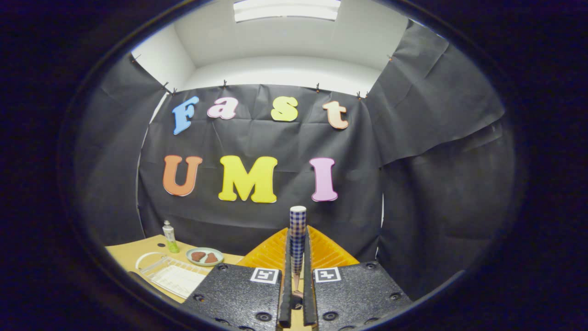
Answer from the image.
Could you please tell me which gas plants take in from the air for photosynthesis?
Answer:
Carbon dioxide.
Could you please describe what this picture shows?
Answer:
It is a fisheye view from a black gripper holding a checkered, stick-like object, with a table to the left and colorful letters on a black curtain behind.
Tell me the distance from the viewpoint to point [180, 146]. Measure in cm.
Answer:
Along the camera's viewing axis, point [180, 146] is 75.8 centimeters out.
Is point [333, 217] at a shallower depth than point [363, 126]?
Answer:
Yep
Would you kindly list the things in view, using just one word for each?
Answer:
Letters, curtain, gripper, bottle, plate, table, ceiling, light.
How far does the camera sit from the pale green plate at [205, 256], in cm?
Answer:
The range from the camera to the pale green plate at [205, 256] is 50.7 centimeters.
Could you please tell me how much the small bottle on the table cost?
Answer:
I'm sorry, but the photo doesn't show what the bottle cost.
